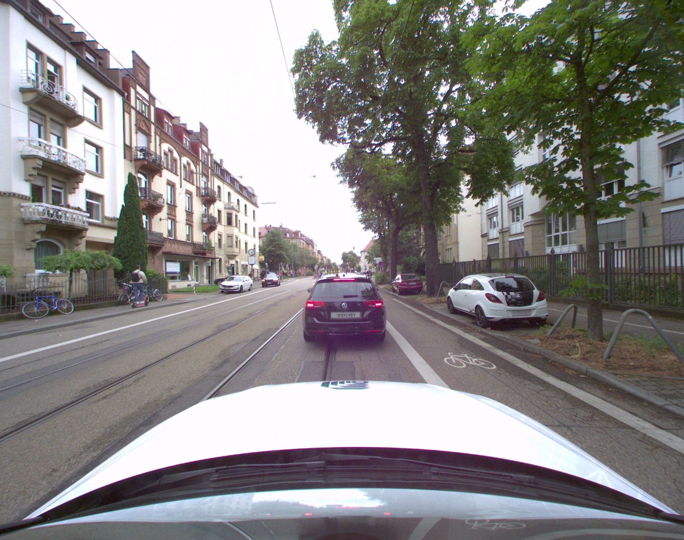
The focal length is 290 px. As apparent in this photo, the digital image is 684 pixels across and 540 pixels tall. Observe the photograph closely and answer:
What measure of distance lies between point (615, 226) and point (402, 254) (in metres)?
25.0

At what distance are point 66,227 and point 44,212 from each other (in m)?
1.17

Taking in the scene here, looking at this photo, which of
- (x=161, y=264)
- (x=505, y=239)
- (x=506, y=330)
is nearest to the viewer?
(x=506, y=330)

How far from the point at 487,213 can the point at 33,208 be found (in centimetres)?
3428

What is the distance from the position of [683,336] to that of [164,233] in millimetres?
33423

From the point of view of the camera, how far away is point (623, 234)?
49.7 feet

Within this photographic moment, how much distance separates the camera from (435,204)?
15128 millimetres

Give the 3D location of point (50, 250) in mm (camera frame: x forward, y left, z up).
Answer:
(17498, 17651, 1134)

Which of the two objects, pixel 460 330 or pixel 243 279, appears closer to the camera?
pixel 460 330

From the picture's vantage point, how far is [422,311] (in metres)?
11.4

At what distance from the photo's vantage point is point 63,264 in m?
13.3

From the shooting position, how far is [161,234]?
27799mm

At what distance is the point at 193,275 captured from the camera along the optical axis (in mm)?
33744

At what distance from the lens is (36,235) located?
15631mm

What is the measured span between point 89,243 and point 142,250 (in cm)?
726

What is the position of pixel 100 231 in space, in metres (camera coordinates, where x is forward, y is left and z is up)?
(20.57, 17.12, 2.67)

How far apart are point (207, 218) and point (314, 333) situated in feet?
122

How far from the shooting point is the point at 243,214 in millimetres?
51704

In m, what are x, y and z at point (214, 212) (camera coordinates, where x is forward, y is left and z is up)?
(39.74, 17.43, 7.71)

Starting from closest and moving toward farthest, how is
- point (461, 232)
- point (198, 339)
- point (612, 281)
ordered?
point (198, 339) → point (612, 281) → point (461, 232)

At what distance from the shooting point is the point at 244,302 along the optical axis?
1607cm

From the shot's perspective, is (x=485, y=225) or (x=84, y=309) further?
(x=485, y=225)

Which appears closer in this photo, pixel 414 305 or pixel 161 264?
pixel 414 305
